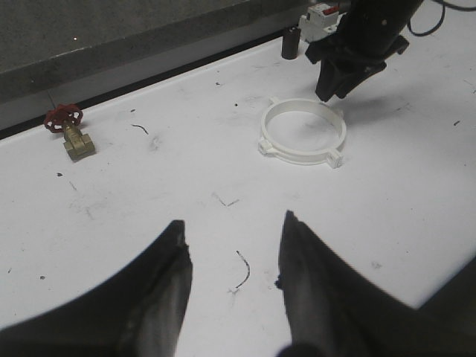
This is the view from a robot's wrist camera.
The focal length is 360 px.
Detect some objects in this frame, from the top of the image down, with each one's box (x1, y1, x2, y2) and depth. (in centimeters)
1. black cylinder: [281, 27, 300, 60]; 63.3 cm
2. white plastic ring: [259, 97, 347, 168]; 47.8 cm
3. brass valve: [44, 104, 95, 161]; 50.5 cm

